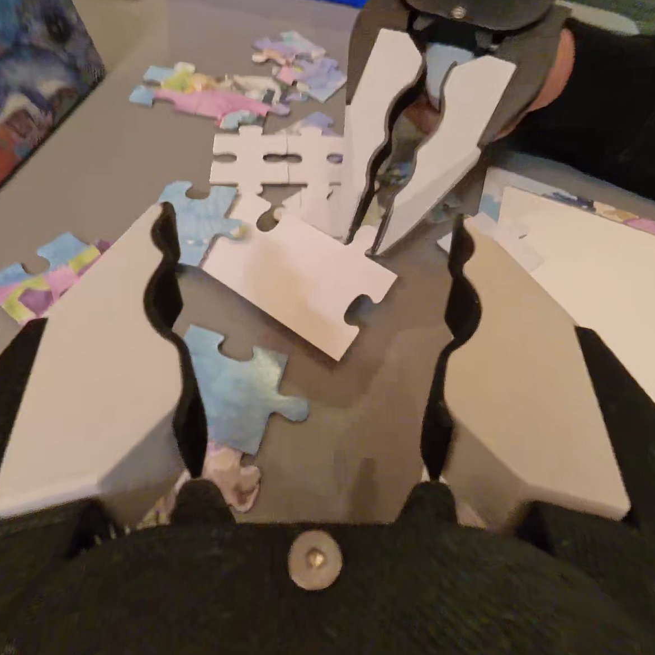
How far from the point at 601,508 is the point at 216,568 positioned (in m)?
0.05

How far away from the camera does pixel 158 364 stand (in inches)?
3.17

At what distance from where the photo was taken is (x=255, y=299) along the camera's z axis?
0.21 meters

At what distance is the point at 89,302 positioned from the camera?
0.09 meters

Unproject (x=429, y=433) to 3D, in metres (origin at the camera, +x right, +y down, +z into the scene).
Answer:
(0.018, 0.018, 0.085)

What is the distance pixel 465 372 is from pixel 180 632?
5.4 cm

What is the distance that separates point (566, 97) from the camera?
0.893 feet

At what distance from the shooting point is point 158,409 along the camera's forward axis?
7.4 cm

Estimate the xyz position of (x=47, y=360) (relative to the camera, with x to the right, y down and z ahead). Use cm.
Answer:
(-5.0, 0.5, 8.1)

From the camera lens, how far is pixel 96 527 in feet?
0.21

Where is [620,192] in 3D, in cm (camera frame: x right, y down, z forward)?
(20.8, -9.9, 31.1)

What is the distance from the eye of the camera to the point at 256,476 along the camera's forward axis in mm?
182

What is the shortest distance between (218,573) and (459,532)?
2.8 cm

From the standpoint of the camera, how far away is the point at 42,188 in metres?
0.23

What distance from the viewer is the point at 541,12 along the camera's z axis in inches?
6.85
